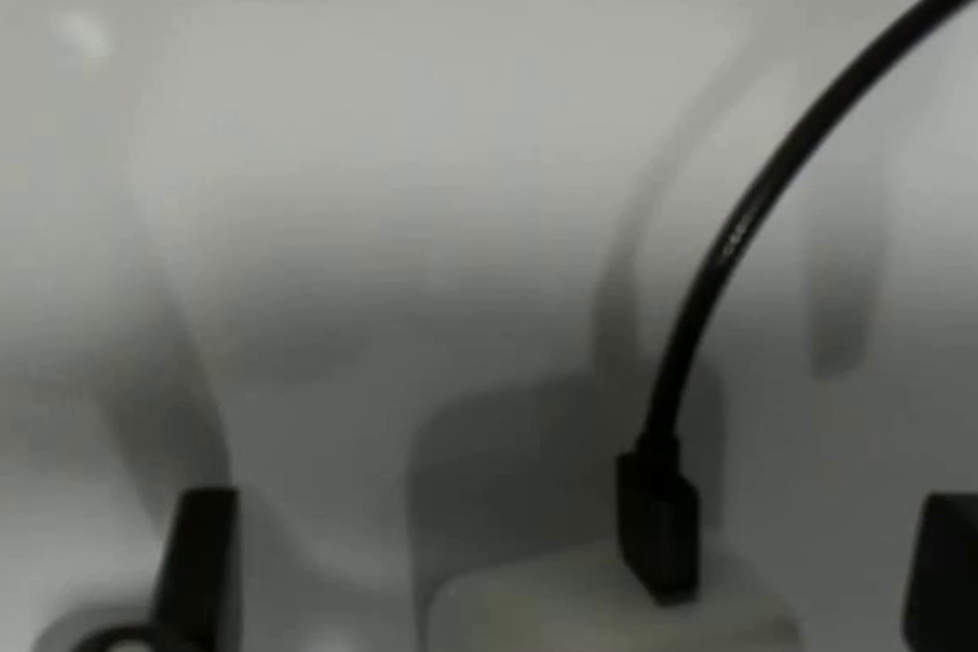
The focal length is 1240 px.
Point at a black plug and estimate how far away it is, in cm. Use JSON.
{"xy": [656, 496], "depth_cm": 15.8}
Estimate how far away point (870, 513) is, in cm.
18.8
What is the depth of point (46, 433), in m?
0.154
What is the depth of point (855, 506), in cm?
18.7
